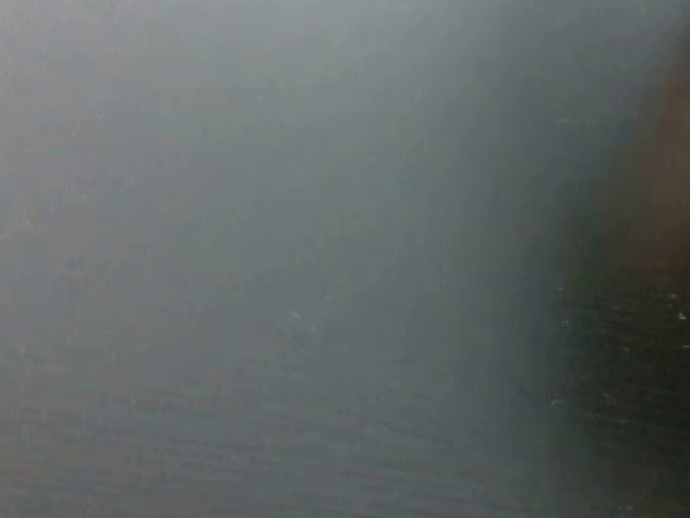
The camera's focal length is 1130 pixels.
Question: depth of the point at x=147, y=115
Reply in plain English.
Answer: From the look of it, the point at x=147, y=115 is 45.9 centimetres from the camera.

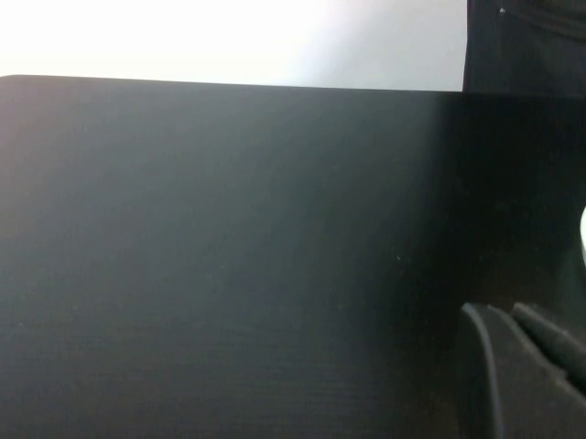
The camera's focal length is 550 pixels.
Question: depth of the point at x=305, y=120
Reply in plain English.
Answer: From the look of it, the point at x=305, y=120 is 52.9 centimetres from the camera.

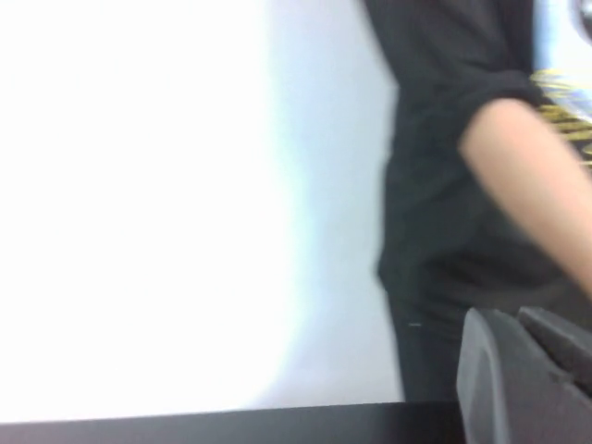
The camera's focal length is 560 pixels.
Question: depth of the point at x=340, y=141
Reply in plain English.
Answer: From the look of it, the point at x=340, y=141 is 93.0 centimetres from the camera.

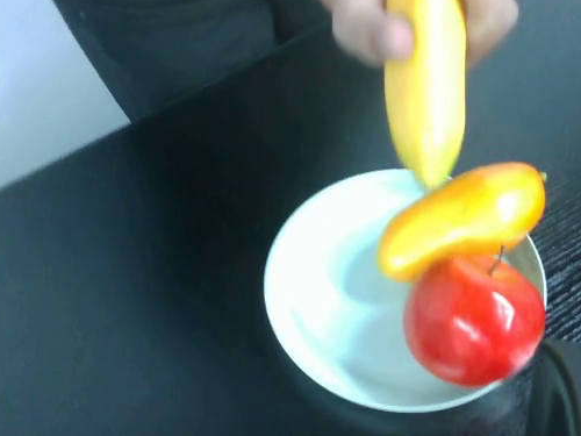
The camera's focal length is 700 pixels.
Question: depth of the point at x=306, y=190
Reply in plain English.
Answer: From the look of it, the point at x=306, y=190 is 55.7 centimetres from the camera.

